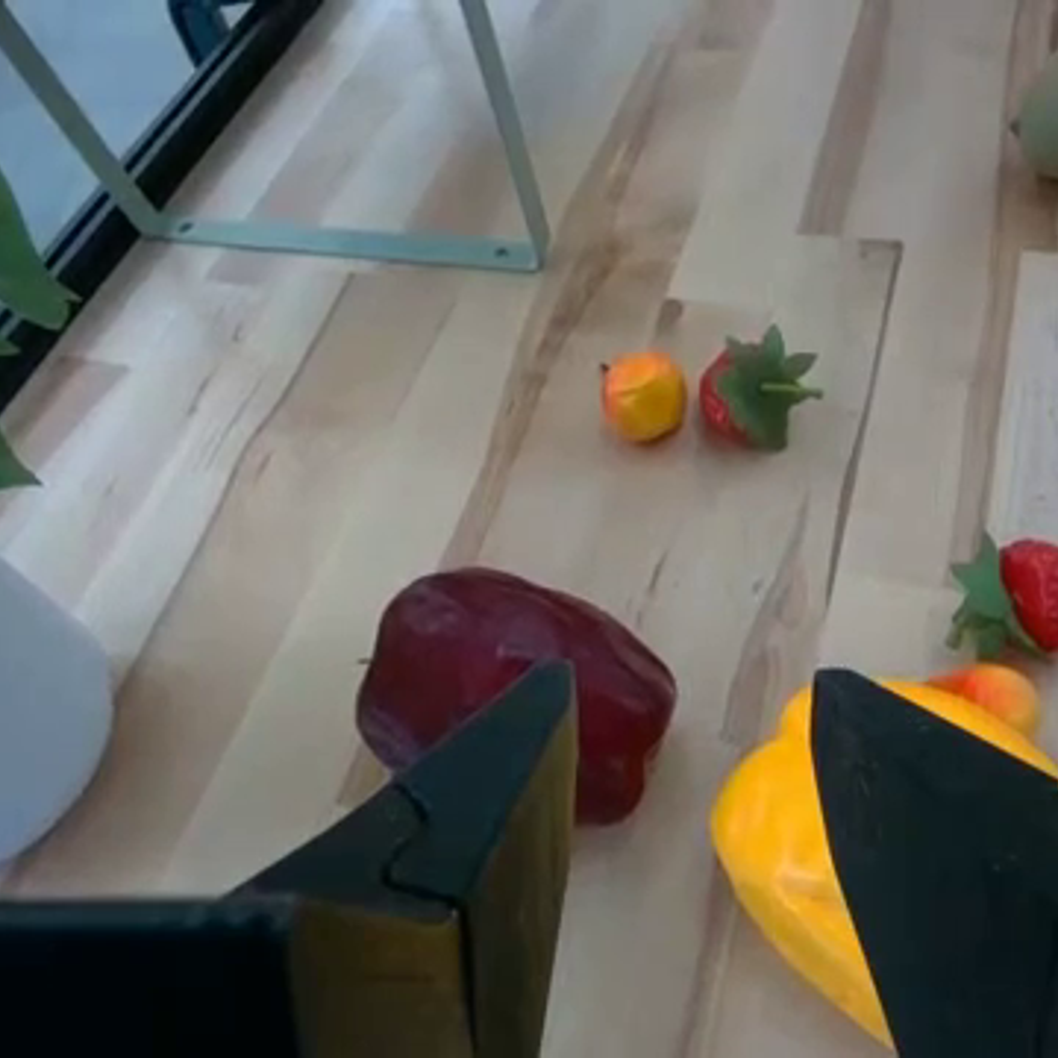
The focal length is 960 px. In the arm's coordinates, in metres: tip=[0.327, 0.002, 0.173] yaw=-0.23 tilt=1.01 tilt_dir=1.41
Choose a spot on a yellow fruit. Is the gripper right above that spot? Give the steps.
Yellow fruit: pixel (780, 833)
Spot straight below the gripper: (726, 1009)
Gap right in the image ≈ 0.014 m
Gap up in the image ≈ 0.023 m
Image right, in the arm's axes = (cos(yaw), sin(yaw)) = (cos(-0.23), sin(-0.23)) = (0.974, -0.228)
Image up, in the arm's axes = (-sin(yaw), cos(yaw)) = (0.228, 0.974)
Move = gap right × image right + gap up × image up = 0.014 × (0.974, -0.228) + 0.023 × (0.228, 0.974) = (0.019, 0.019) m
New position = tip + move = (0.327, 0.002) + (0.019, 0.019) = (0.346, 0.021) m
Length of the move = √(0.019² + 0.019²) = 0.027 m
Lined up (within 0.02 m)? 0.027 ≥ 0.02, so no
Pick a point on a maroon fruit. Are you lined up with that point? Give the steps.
Maroon fruit: pixel (468, 650)
Spot straight below the gripper: (726, 1009)
Gap right in the image ≈ -0.058 m
Gap up in the image ≈ 0.073 m
Image right, in the arm's axes = (cos(yaw), sin(yaw)) = (cos(-0.23), sin(-0.23)) = (0.974, -0.228)
Image up, in the arm's axes = (-sin(yaw), cos(yaw)) = (0.228, 0.974)
Move = gap right × image right + gap up × image up = -0.058 × (0.974, -0.228) + 0.073 × (0.228, 0.974) = (-0.040, 0.084) m
New position = tip + move = (0.327, 0.002) + (-0.040, 0.084) = (0.287, 0.086) m
Length of the move = √((-0.040)² + 0.084²) = 0.093 m
Lined up (within 0.02 m)? 0.093 ≥ 0.02, so no
